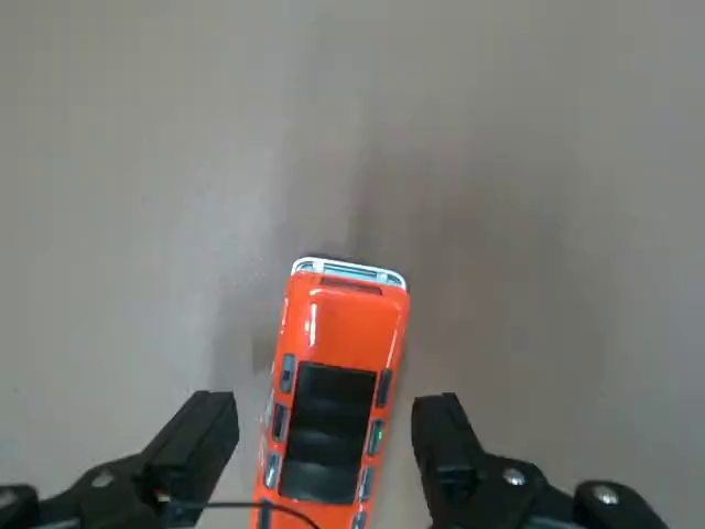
Is pixel [312, 21] nearer the camera than the bus @ [332, 387], or is it the reverse?
A) pixel [312, 21]
B) the bus @ [332, 387]
B) the bus @ [332, 387]
Is pixel [278, 370] nearer the camera than pixel [575, 309] is?
A) No
B) Yes
B) Yes
Say whether pixel [644, 375] is located less than 40 centimeters from the camera that shot this.
A) Yes
B) No
A) Yes
How far back from the lens is pixel [410, 467]?
A) 14 centimeters
B) 21 centimeters
B) 21 centimeters
Give the depth of pixel [99, 155] relative to the camera.
A) 30 centimeters
B) 19 centimeters
B) 19 centimeters
